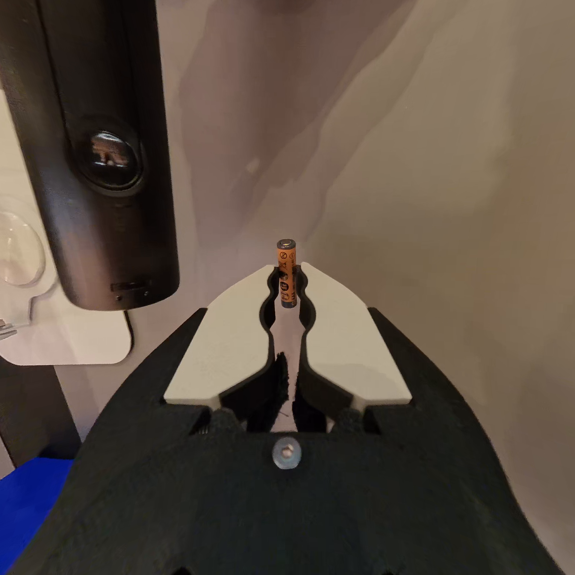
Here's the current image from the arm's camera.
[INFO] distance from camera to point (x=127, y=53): 0.074 m
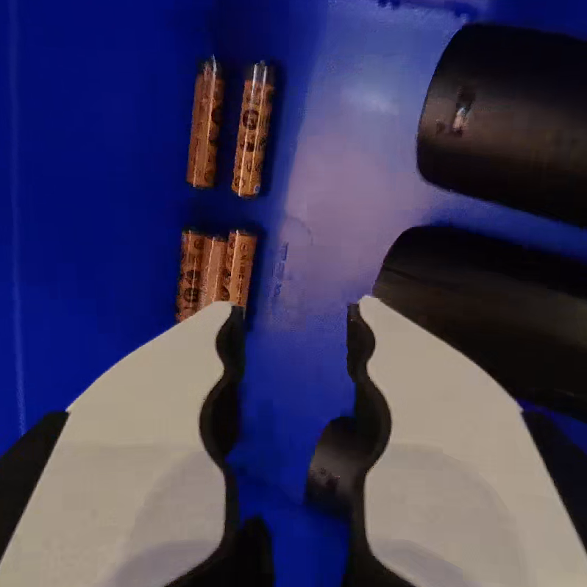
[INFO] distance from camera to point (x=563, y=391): 0.164 m
